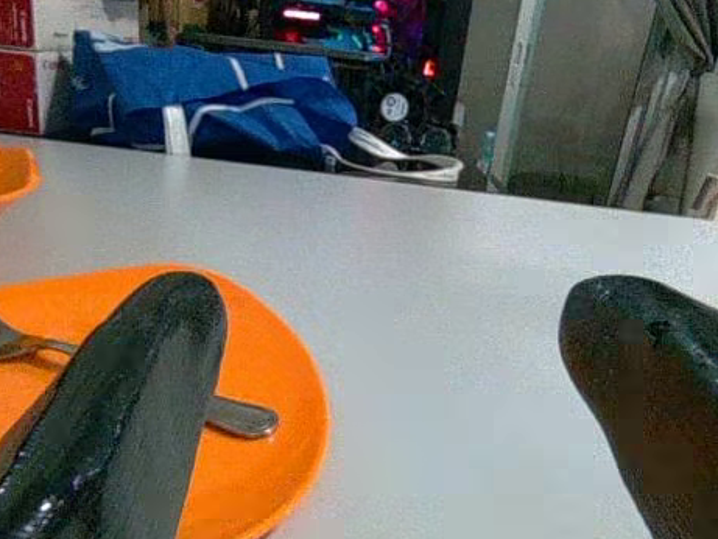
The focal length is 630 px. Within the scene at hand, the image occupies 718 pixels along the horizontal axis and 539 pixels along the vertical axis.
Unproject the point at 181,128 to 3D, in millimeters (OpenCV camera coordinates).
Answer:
(-211, -166, 742)

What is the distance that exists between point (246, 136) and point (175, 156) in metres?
0.091

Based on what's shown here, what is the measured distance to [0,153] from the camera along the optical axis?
0.437 metres

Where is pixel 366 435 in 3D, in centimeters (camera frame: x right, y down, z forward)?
(0.3, 6.9, 26.4)

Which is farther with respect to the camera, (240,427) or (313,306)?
(313,306)

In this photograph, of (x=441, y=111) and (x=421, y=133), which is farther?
(x=441, y=111)

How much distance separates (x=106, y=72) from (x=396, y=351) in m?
0.583

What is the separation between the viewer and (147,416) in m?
0.071

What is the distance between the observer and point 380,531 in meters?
0.216

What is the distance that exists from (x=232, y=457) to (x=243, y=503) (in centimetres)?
2.7

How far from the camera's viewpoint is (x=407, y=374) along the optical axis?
31.9 cm

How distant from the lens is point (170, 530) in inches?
3.16

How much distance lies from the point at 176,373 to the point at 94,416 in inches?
0.74

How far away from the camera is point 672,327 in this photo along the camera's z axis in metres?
0.077

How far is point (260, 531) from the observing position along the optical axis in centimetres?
19.4

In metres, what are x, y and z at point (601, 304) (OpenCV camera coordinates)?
(0.035, 0.005, 0.093)

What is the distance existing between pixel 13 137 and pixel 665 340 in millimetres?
809

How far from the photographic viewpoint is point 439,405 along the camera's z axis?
29.5cm

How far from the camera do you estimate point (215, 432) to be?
250 millimetres

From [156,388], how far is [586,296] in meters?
0.064

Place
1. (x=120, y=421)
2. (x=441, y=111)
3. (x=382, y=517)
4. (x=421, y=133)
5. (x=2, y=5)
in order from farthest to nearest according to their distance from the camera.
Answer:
(x=441, y=111) > (x=421, y=133) > (x=2, y=5) > (x=382, y=517) > (x=120, y=421)

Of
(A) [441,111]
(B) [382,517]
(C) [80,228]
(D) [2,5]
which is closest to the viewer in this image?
(B) [382,517]

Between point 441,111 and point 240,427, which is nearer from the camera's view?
point 240,427
